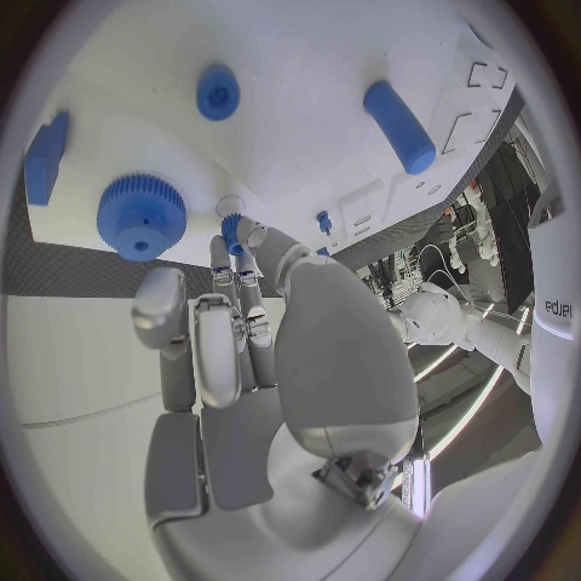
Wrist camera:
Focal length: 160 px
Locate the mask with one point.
No mask in view, so I can't say.
